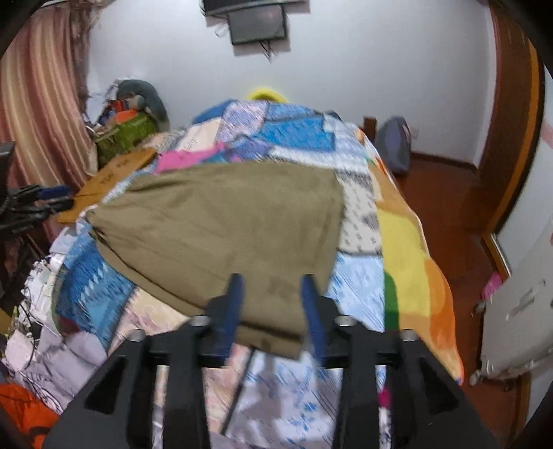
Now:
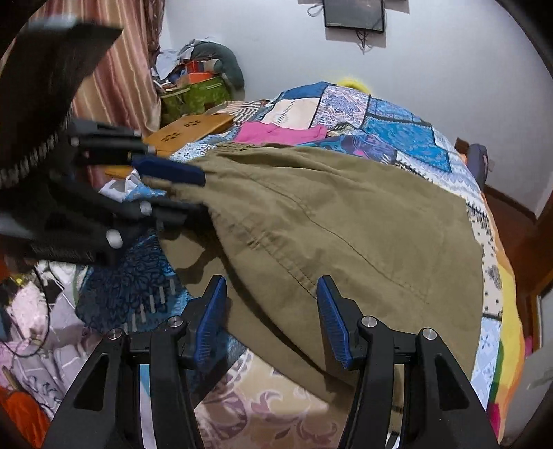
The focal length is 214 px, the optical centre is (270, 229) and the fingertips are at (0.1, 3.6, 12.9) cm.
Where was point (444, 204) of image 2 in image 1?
[308, 179]
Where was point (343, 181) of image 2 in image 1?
[209, 187]
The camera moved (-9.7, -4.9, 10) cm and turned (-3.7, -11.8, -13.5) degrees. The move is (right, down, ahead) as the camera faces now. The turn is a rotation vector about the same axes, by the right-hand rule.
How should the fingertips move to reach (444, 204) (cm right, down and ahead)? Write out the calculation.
Match in image 1: (308, 179)
Lens distortion: too large to triangulate
Depth by eye ≈ 22.0 cm
Right of the camera ≈ 24.0 cm
Down from the camera ≈ -3.4 cm
From the fingertips = (right, down, depth) - fingertips = (24.0, -3.4, 22.0) - (0.1, 3.6, 12.9) = (23.9, -7.0, 9.1) cm
Between the fingers? no
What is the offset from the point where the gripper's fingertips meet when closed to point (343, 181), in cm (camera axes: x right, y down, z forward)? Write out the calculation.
Match in image 1: (209, 187)
Lens distortion: too large to triangulate
Depth by eye ≈ 19.8 cm
Right of the camera ≈ 7.3 cm
Down from the camera ≈ -4.7 cm
From the fingertips = (right, down, depth) - fingertips = (7.3, -4.7, 19.8) - (0.1, 3.6, 12.9) = (7.2, -8.3, 6.9) cm
Between the fingers? no
